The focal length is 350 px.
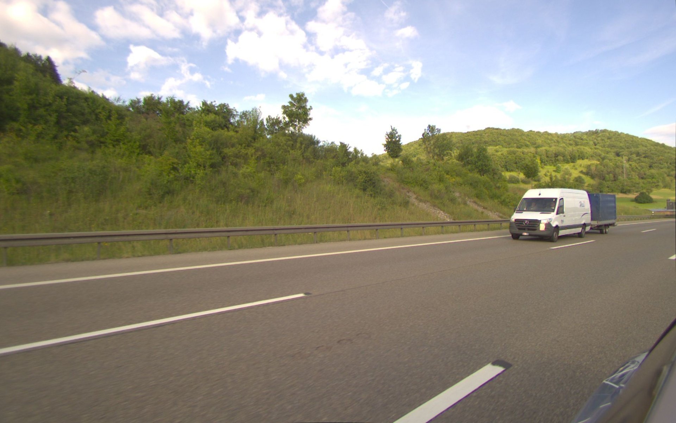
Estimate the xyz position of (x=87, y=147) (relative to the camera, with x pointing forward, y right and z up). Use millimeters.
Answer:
(20243, -14273, 3345)

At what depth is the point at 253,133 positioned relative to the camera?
2979 centimetres

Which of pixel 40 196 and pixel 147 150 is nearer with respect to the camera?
pixel 40 196

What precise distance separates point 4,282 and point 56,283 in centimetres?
107

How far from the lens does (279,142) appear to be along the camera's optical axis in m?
30.2

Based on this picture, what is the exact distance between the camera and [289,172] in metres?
27.4

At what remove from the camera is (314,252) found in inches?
445

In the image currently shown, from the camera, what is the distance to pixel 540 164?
61348mm

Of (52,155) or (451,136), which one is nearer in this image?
(52,155)

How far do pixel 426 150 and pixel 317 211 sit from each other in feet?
193

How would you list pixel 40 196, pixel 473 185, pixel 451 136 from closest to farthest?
1. pixel 40 196
2. pixel 473 185
3. pixel 451 136

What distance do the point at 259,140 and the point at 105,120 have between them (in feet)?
33.4

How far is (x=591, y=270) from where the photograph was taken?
8387 millimetres

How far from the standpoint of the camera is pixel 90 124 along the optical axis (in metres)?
20.6

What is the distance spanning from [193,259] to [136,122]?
1925 centimetres

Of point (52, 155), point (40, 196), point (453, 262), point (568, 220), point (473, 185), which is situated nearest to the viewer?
point (453, 262)

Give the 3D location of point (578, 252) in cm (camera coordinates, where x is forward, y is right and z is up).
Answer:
(1191, 835, -149)

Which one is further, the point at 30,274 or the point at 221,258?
the point at 221,258

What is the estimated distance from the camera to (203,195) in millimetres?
19188

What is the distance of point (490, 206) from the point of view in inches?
1506

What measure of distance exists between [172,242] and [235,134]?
54.5ft

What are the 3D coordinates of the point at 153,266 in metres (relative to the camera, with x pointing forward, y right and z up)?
(8.54, -4.39, -1.38)

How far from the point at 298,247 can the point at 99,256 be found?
615cm
